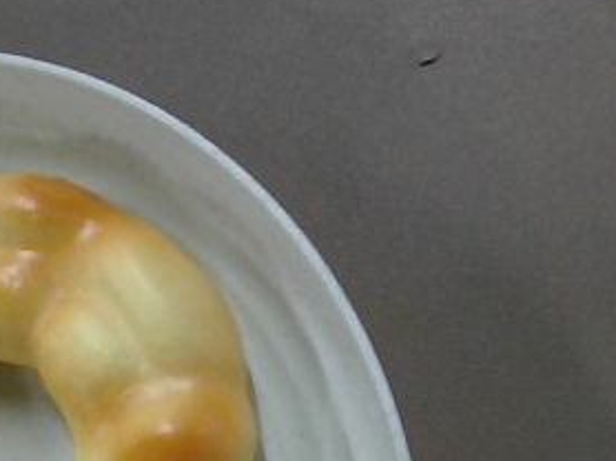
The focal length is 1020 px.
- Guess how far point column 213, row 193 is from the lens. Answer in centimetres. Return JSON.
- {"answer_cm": 19.6}
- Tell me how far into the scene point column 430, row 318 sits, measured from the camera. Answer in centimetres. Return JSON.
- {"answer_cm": 20.2}
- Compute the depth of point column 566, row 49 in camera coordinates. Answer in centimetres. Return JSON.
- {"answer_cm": 20.7}
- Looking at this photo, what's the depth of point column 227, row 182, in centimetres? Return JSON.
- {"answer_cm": 19.1}
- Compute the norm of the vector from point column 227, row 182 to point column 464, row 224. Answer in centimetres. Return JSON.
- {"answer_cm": 4.8}
